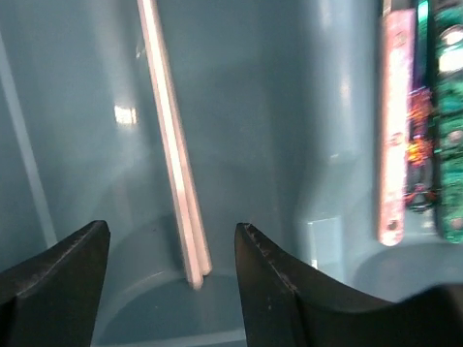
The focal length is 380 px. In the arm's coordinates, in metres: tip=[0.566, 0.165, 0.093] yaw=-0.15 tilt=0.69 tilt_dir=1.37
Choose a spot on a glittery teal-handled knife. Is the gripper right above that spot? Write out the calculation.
Glittery teal-handled knife: at (449, 64)
Where the gripper would land: (170, 204)
Offset right in the image ≈ 0.127 m
Offset up in the image ≈ 0.067 m
Image right, in the arm's axes = (cos(yaw), sin(yaw)) = (cos(-0.15), sin(-0.15)) = (0.989, -0.149)
Image up, in the arm's axes = (-sin(yaw), cos(yaw)) = (0.149, 0.989)
Move = offset right × image right + offset up × image up = 0.127 × (0.989, -0.149) + 0.067 × (0.149, 0.989) = (0.136, 0.047) m
Goal = tip + move = (0.566, 0.165) + (0.136, 0.047) = (0.702, 0.212) m
Length of the move = √(0.136² + 0.047²) = 0.144 m
Lined up (within 0.02 m)? 0.144 ≥ 0.02, so no
